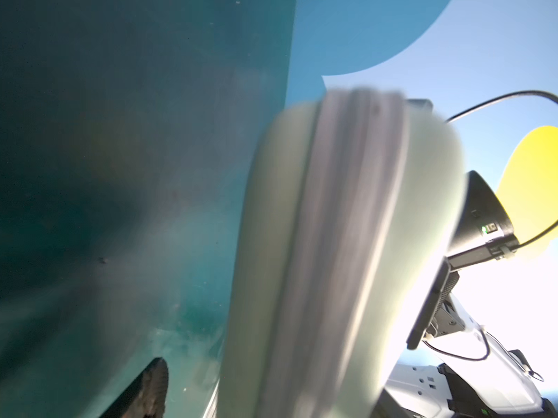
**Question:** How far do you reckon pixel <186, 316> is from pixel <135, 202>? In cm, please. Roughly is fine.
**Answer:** Roughly 12 cm

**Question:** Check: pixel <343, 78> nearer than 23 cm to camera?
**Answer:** No

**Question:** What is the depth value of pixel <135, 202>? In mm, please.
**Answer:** Roughly 113 mm

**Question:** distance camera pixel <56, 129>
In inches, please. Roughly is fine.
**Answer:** Roughly 3 in

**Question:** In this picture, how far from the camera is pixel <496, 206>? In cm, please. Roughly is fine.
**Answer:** Roughly 21 cm

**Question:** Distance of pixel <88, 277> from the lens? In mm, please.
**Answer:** Roughly 90 mm

